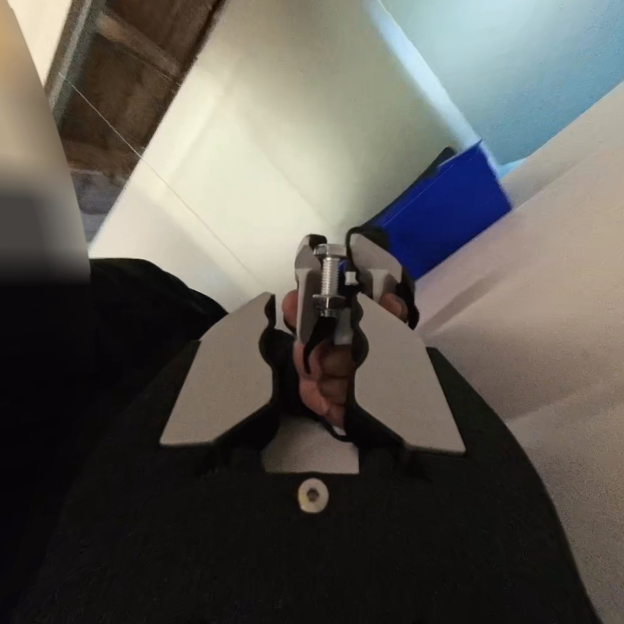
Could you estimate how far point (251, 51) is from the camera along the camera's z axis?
1197mm

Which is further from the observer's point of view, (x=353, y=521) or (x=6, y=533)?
(x=6, y=533)

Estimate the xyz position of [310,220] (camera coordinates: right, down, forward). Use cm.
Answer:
(-0.8, -47.6, 136.6)

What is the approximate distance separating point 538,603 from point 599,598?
0.084m

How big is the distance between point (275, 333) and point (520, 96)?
947 mm

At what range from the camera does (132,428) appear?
0.063 m

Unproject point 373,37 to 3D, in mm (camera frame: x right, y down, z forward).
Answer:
(253, -1135, 1081)

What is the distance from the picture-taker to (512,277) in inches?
9.37

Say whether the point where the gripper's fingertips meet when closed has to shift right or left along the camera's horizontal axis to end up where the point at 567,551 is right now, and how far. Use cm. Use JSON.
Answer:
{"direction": "right", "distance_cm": 4.5}

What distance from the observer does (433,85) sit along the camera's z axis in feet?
3.468

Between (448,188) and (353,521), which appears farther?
(448,188)

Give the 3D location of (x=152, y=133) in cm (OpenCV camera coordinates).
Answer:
(-156.7, -175.9, 257.4)

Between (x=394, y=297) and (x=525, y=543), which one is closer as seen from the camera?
(x=525, y=543)

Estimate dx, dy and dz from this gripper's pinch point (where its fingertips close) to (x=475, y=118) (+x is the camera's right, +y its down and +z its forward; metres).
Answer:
(0.613, -0.713, 0.837)

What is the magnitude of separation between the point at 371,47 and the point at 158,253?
149.3cm

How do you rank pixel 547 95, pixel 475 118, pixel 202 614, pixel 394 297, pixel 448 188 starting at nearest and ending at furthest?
pixel 202 614, pixel 394 297, pixel 448 188, pixel 547 95, pixel 475 118

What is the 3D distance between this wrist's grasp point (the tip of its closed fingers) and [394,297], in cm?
5.1

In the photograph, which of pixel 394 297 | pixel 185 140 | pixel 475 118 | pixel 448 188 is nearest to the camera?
pixel 394 297

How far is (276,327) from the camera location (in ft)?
4.247

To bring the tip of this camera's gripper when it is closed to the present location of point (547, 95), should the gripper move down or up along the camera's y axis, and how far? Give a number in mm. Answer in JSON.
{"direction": "up", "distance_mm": 528}

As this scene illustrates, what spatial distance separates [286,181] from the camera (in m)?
1.330

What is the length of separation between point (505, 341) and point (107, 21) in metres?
2.919

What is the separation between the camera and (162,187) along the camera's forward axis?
1474 mm

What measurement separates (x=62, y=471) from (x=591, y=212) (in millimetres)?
476

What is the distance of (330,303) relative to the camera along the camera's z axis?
0.129 m

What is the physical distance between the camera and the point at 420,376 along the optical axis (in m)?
0.078

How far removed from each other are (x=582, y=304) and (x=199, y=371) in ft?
0.726
